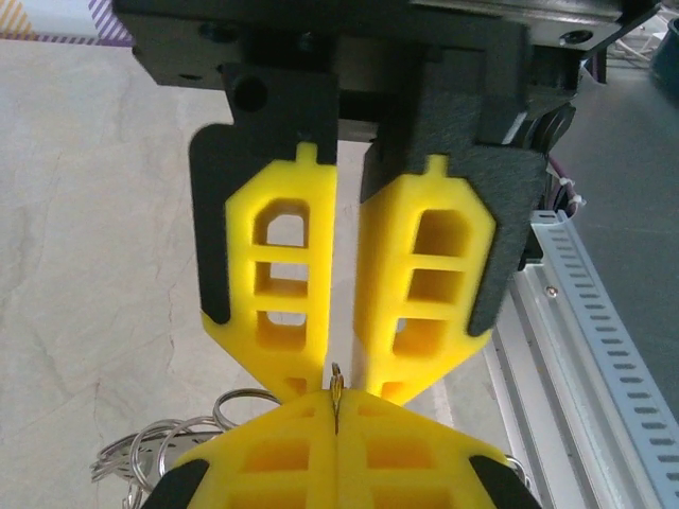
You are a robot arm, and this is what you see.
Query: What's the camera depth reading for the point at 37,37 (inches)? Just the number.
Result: 23.8
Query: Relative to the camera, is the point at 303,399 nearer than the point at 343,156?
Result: Yes.
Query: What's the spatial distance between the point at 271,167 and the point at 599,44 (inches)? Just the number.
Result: 2.9
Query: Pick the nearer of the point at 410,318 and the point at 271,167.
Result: point at 271,167
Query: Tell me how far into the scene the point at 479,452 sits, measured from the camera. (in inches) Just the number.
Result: 2.5
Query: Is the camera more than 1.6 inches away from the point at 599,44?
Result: Yes.
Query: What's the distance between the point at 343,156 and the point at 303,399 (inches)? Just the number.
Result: 15.7
